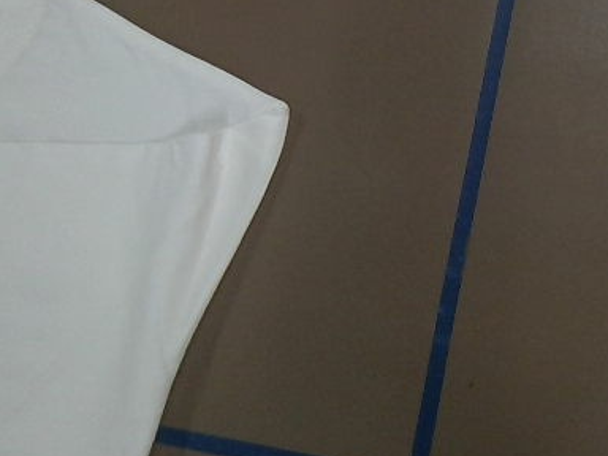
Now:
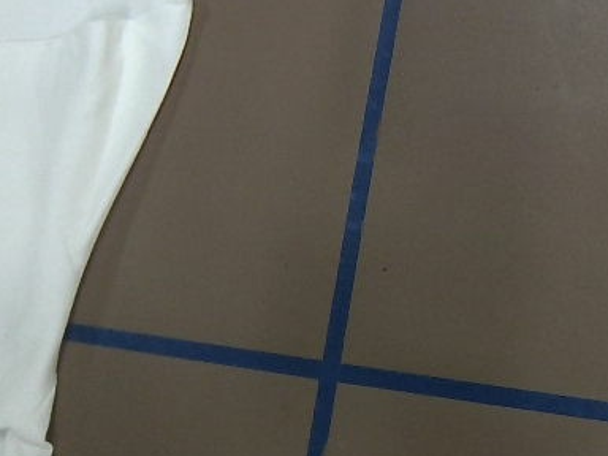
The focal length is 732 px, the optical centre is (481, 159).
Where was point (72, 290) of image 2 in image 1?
[165, 395]
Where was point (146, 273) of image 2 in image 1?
[237, 379]
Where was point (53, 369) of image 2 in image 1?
out of view
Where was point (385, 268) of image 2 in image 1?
[471, 385]
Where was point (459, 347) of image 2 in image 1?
out of view
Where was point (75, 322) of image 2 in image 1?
[165, 426]
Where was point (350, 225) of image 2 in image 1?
[438, 340]
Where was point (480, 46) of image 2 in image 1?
[567, 169]
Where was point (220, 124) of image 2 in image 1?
[313, 234]
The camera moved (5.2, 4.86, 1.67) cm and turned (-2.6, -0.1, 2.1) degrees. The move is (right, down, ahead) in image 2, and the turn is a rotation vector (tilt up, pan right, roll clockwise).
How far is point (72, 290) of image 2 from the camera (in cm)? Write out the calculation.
In image 1: (165, 395)
Lens distortion: small
Corrected for the turn = (165, 395) rotated by (2.6, 0.1, -2.1) degrees = (179, 370)
Shift in x = 179 - 72 = 107 px
Pixels from centre = 179 - 481 = -302 px
Depth = (focal length × move right - pixels from centre × move ahead) / shift = (732 × 5.2 - (-302) × 1.67) / 107 = (3806.4 - (-504.34)) / 107 = 4310.74 / 107 = 40.3 cm
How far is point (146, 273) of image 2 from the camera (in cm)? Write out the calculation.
In image 1: (237, 379)
Lens distortion: small
Corrected for the turn = (237, 379) rotated by (2.6, 0.1, -2.1) degrees = (249, 352)
Shift in x = 249 - 146 = 103 px
Pixels from centre = 249 - 481 = -232 px
Depth = (focal length × move right - pixels from centre × move ahead) / shift = (732 × 5.2 - (-232) × 1.67) / 103 = (3806.4 - (-387.44)) / 103 = 4193.84 / 103 = 40.7 cm
